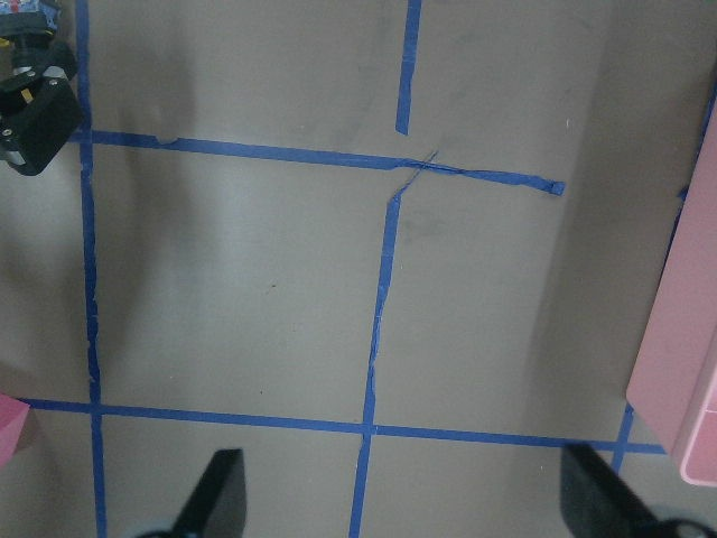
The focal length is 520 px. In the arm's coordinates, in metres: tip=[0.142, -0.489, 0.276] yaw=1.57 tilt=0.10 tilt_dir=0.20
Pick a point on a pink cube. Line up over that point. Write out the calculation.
Pink cube: pixel (14, 411)
Going straight down, the gripper lands at: (370, 272)
Offset right in the picture ≈ -0.307 m
Offset up in the picture ≈ -0.112 m
Picture right, in the arm's axes = (cos(yaw), sin(yaw)) = (cos(1.57), sin(1.57)) = (0.001, 1.000)
Picture up, in the arm's axes = (-sin(yaw), cos(yaw)) = (-1.000, 0.001)
Move = offset right * picture right + offset up * picture up = -0.307 * (0.001, 1.000) + (-0.112) * (-1.000, 0.001) = (0.112, -0.307) m
New position = tip + move = (0.142, -0.489) + (0.112, -0.307) = (0.254, -0.796) m
Length of the move = sqrt(0.112^2 + (-0.307)^2) = 0.327 m
Lined up already (within 0.02 m)? 0.327 >= 0.02, so no
